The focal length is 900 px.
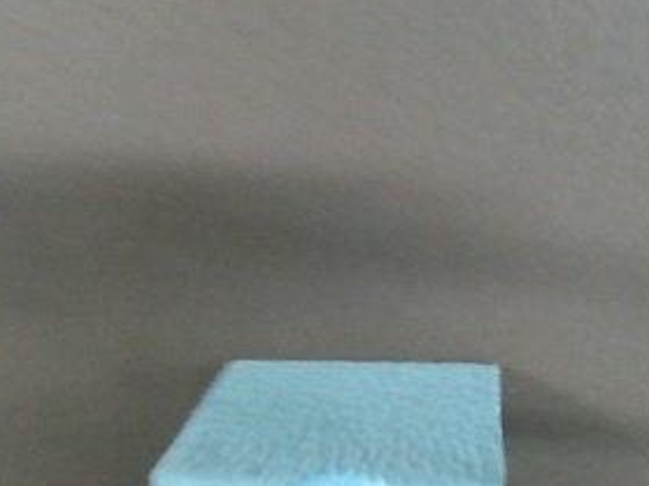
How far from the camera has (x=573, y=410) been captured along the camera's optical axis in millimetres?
194

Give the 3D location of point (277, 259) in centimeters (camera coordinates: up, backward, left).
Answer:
(-0.4, -19.3, 1.0)

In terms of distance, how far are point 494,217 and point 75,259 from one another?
0.299 ft

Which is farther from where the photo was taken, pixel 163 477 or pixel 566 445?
pixel 566 445

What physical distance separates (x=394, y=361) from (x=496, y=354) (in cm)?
2.2

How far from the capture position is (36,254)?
19.8 cm

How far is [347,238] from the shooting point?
0.19 meters

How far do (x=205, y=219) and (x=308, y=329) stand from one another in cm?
3.2

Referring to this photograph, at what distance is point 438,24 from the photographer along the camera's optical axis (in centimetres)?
18.1

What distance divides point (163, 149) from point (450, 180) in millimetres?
60

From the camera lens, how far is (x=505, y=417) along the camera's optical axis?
0.641 ft

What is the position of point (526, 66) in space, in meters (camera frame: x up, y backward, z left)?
(0.035, -0.181, -0.039)

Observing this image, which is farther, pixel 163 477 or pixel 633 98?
pixel 633 98

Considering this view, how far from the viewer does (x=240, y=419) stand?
162 mm

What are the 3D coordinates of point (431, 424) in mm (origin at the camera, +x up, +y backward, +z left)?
(-32, -161, -19)

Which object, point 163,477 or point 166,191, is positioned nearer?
point 163,477

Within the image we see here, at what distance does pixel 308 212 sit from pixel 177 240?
0.03 meters

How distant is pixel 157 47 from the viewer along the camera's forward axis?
0.19m

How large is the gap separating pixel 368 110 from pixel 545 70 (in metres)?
0.04

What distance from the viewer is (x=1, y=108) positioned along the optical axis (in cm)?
19.3

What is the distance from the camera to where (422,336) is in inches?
7.63
